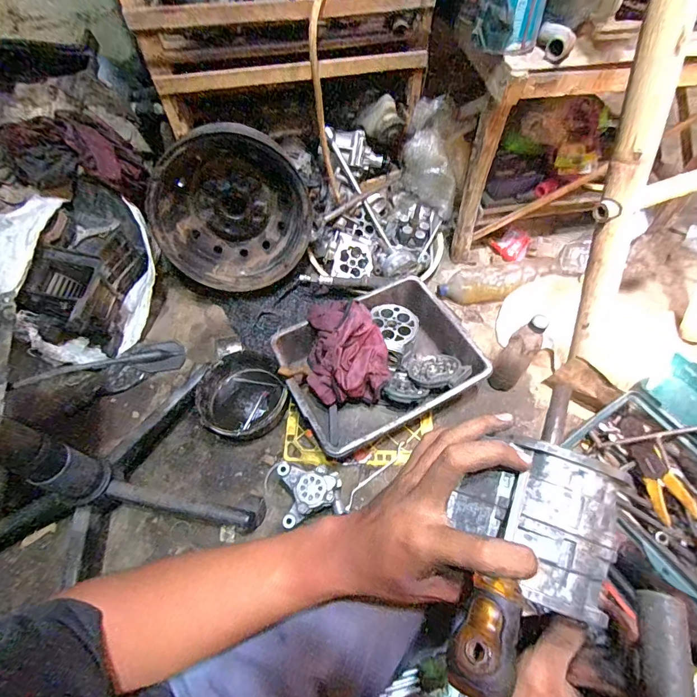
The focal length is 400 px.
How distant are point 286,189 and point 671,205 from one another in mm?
1061

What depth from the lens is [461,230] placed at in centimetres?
102.5

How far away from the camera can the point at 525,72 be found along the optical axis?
0.67 m

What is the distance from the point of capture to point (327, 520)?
32.6 centimetres

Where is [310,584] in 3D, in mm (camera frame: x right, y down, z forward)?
(-28, 175, 294)

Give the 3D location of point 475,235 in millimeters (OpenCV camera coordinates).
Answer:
(349, -309, 1083)

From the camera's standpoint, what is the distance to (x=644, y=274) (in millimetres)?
1070

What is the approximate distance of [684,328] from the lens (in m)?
0.95

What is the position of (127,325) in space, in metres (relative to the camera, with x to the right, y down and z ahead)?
(-0.571, -0.059, 1.022)

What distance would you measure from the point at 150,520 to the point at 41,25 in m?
1.24

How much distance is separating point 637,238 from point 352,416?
0.99 metres

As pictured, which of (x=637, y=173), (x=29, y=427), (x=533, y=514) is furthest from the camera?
(x=29, y=427)

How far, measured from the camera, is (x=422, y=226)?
109.7 centimetres

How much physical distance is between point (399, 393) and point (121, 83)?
100.8 centimetres

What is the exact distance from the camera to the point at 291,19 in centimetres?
77.0

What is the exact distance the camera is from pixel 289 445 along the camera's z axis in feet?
2.79

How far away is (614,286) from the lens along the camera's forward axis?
74.3cm

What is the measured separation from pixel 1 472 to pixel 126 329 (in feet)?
1.28

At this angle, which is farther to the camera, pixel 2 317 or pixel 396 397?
pixel 396 397

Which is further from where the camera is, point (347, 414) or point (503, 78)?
point (347, 414)

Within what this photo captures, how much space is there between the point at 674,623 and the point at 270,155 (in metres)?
1.03

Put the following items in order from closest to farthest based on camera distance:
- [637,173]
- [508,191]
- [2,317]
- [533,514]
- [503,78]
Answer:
[533,514] < [2,317] < [637,173] < [503,78] < [508,191]
